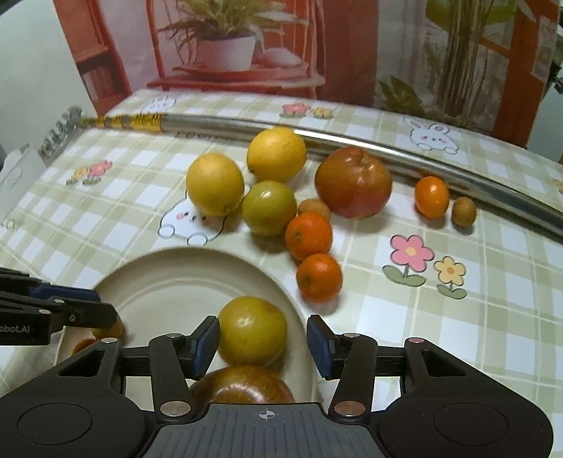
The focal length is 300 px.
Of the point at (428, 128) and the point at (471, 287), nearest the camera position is the point at (471, 287).
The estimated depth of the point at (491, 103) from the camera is 18.7 inches.
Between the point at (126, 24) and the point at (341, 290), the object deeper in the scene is the point at (126, 24).
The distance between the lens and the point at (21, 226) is 12.4 inches.
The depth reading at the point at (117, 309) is 8.5 inches.
